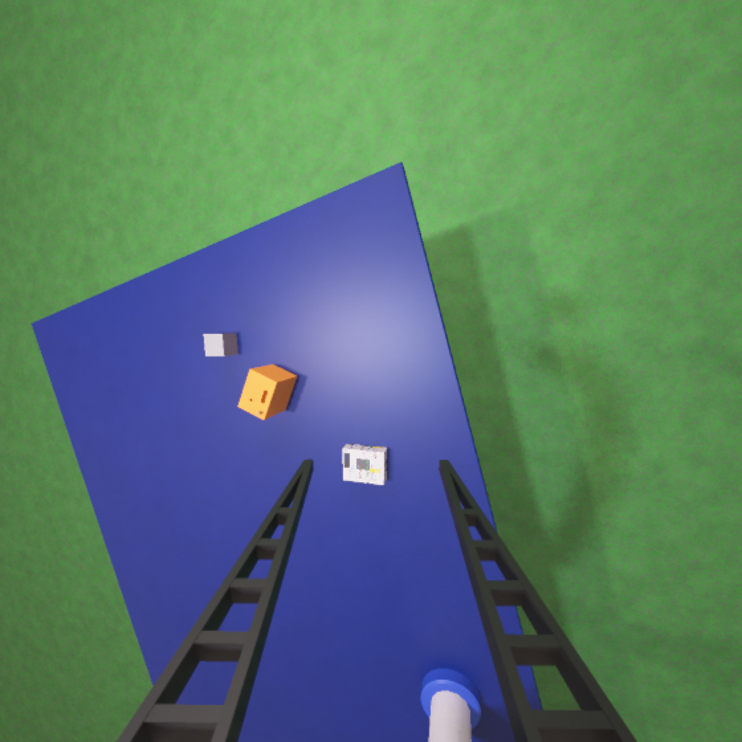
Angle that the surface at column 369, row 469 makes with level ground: 0 deg
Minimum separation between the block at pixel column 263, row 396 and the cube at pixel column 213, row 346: 6.4 cm
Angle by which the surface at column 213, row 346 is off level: 0 deg
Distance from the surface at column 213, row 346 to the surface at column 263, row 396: 12.2 cm
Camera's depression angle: 73 deg
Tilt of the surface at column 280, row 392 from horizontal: 89 deg
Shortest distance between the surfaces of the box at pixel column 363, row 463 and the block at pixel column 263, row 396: 11.5 cm
